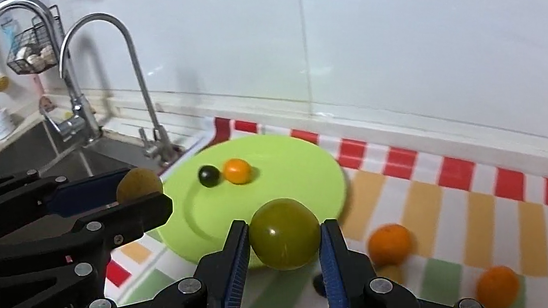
Counting sideways only, which of the large orange at (497, 285) or the tap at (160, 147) sits farther from the left side of the frame? the large orange
In image coordinates where x increases rightward, what sign, positive or negative, does the horizontal displacement from the tap to the large orange at (497, 285) have? positive
If the large orange at (497, 285) were perfectly sharp in this shot, would any blur on the tap come from it being behind the focus or in front of the focus? behind the focus
